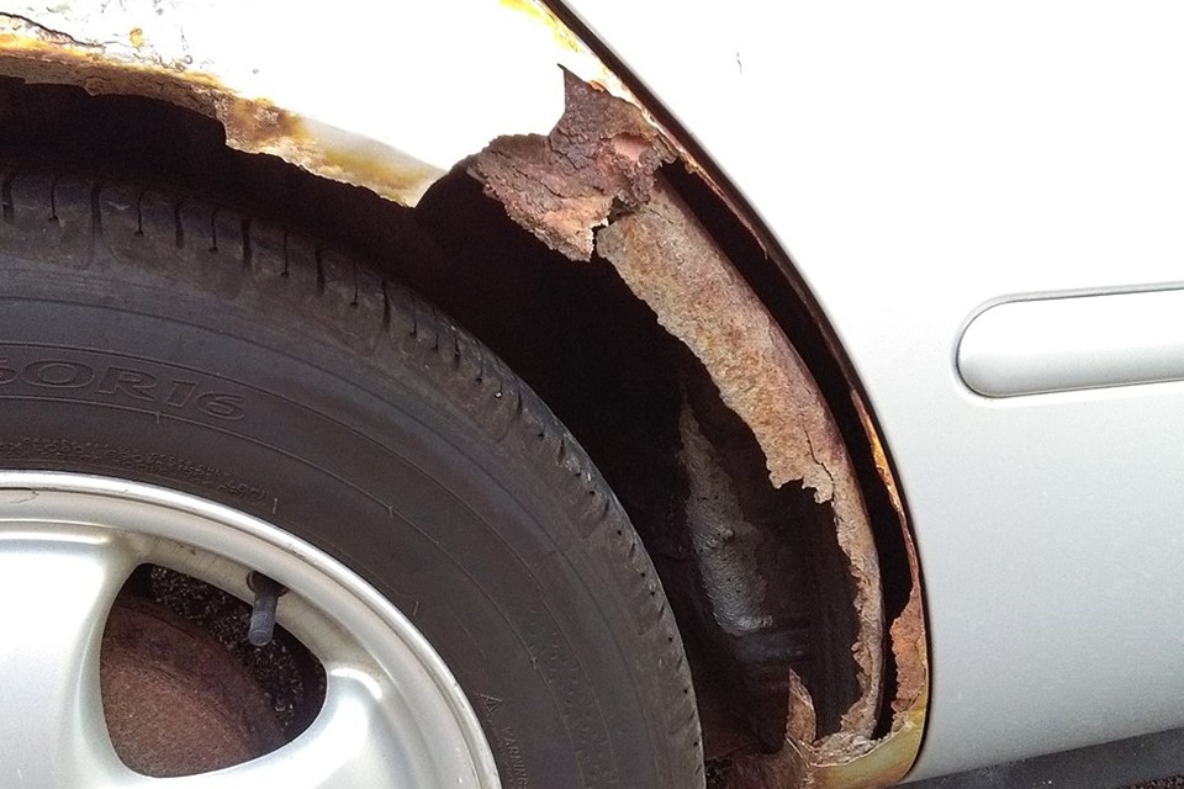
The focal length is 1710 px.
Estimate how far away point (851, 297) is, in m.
0.746
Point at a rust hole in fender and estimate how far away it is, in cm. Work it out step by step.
Position in the image: (765, 396)
Edge pixels: (566, 75), (899, 774)
Apparent size = sqrt((899 - 566)**2 + (774 - 75)**2) = 774 px
Actual size ~ 33.8 cm
Depth = focal length * actual size / apparent size = 1710 * 33.8 / 774 = 74.7 cm
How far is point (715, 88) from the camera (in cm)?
69.8
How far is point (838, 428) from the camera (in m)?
0.786
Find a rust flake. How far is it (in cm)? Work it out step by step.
Position in the image: (576, 169)
Edge pixels: (503, 207), (654, 127)
Apparent size = sqrt((654 - 503)**2 + (207 - 127)**2) = 171 px
Actual size ~ 6.9 cm
Depth = focal length * actual size / apparent size = 1710 * 6.9 / 171 = 69.0 cm
